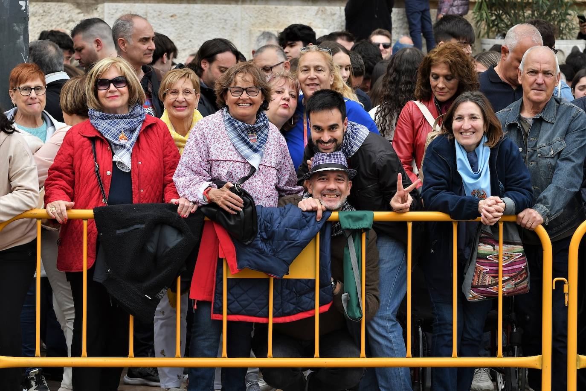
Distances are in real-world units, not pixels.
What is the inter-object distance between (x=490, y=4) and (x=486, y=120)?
12160 millimetres

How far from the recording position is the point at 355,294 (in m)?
9.22

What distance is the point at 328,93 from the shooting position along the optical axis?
956cm

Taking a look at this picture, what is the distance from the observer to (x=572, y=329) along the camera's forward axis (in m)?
9.34

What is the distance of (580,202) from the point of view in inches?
397

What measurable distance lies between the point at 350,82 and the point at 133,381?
374 cm

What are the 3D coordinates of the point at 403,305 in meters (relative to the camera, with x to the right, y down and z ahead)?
(0.71, 0.70, 10.56)

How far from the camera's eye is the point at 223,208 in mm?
8906

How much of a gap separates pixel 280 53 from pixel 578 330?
3.90 metres

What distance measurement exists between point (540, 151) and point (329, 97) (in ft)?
4.54

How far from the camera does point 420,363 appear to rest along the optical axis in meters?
9.16

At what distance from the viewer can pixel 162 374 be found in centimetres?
1087

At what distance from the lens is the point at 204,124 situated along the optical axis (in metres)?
9.49

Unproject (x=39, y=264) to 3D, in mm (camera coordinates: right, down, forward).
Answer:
(-1416, 387, 9203)

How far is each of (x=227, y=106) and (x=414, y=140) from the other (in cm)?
161

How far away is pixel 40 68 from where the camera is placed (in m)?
12.2

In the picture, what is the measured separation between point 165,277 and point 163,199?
819 mm

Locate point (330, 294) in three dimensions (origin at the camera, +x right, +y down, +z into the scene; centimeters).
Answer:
(21, 56, 923)
